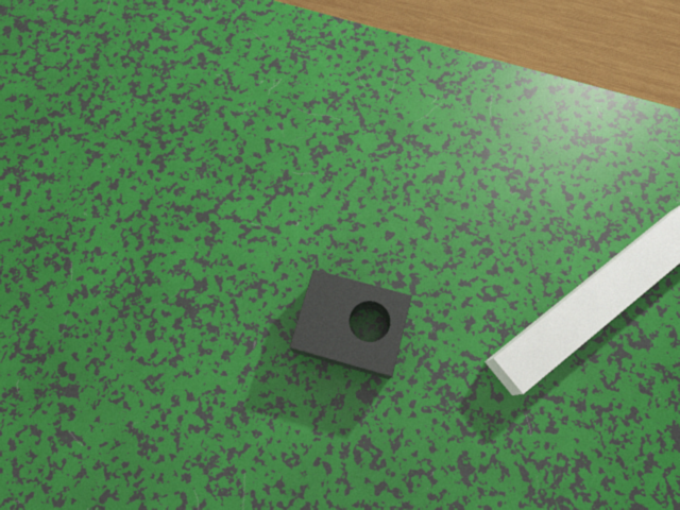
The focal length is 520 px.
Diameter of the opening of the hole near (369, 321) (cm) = 2.9
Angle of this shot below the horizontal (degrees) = 72
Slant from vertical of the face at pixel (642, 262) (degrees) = 90
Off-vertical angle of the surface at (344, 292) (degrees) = 90
